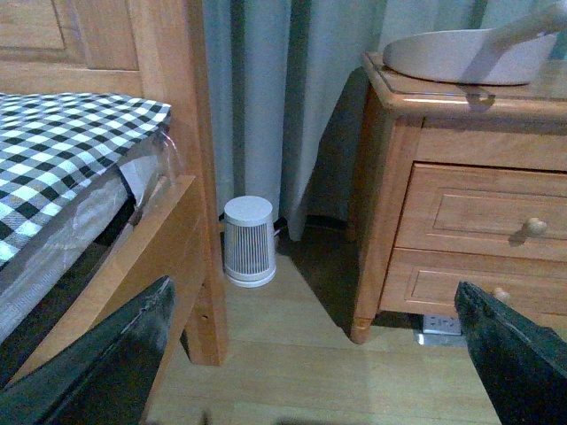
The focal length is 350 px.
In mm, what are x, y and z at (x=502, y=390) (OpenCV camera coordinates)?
(51, 40, 82)

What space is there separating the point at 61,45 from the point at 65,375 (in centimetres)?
44.3

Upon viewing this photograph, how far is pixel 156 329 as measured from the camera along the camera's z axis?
0.284ft

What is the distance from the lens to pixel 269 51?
0.738 meters

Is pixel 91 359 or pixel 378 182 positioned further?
pixel 378 182

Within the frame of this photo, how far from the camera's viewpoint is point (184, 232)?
0.408 meters

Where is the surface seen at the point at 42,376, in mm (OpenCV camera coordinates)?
(-45, 30, 65)

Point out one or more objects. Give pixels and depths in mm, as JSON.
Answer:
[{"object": "small white ribbed canister", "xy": [248, 241], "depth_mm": 816}, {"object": "power strip", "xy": [441, 325], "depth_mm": 740}, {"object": "black-and-white checked cover", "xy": [63, 150], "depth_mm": 263}]

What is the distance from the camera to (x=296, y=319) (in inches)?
31.14

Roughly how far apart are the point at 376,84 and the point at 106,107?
1.189ft

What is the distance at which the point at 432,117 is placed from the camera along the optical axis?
1.469 ft

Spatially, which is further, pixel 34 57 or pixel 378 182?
pixel 378 182

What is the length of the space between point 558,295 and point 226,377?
59.4 cm

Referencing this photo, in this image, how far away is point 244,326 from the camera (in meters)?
0.771

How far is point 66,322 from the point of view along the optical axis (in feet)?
0.776

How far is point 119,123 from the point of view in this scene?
1.067 feet

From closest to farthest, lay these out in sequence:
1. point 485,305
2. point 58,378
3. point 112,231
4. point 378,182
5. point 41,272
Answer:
point 58,378 → point 485,305 → point 41,272 → point 112,231 → point 378,182

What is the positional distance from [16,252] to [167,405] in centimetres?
51.8
